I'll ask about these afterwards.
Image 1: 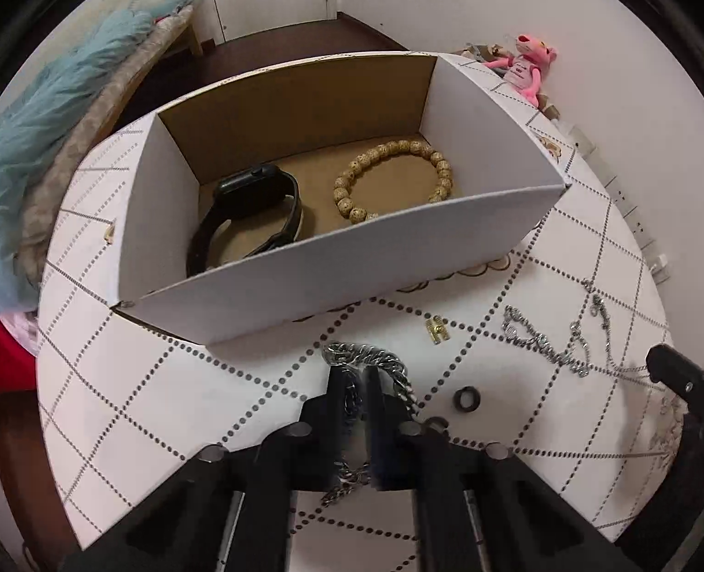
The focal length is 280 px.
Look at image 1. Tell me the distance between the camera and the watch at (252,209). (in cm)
14.8
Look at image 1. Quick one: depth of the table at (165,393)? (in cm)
12.0
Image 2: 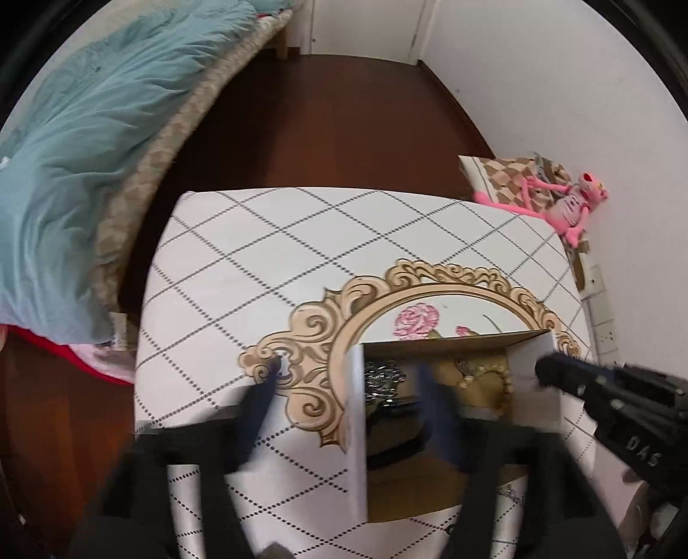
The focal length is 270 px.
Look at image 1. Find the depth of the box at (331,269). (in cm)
9.3
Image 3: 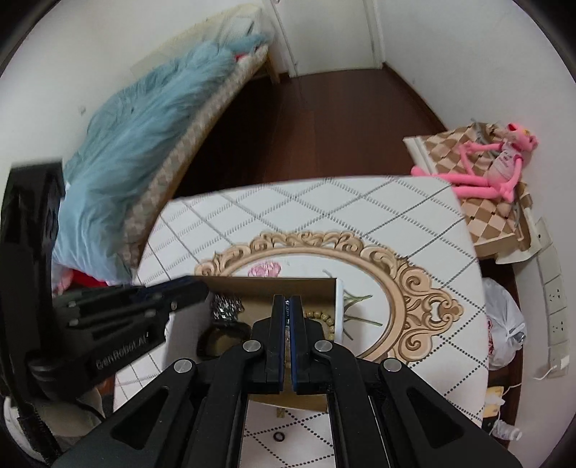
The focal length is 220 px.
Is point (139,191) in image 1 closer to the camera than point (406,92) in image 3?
Yep
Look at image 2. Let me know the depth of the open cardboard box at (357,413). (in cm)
14.1
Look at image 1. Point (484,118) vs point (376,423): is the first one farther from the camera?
Yep
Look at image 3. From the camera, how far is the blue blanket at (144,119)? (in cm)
52.1
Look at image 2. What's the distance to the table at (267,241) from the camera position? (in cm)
25.4
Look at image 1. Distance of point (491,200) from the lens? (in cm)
8.3
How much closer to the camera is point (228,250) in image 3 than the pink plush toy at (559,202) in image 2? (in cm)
23.3
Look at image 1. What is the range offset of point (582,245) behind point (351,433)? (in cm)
4.2
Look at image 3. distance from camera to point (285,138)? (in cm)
118.0
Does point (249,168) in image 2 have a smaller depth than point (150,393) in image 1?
Nope
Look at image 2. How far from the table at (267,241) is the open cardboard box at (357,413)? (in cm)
18.6
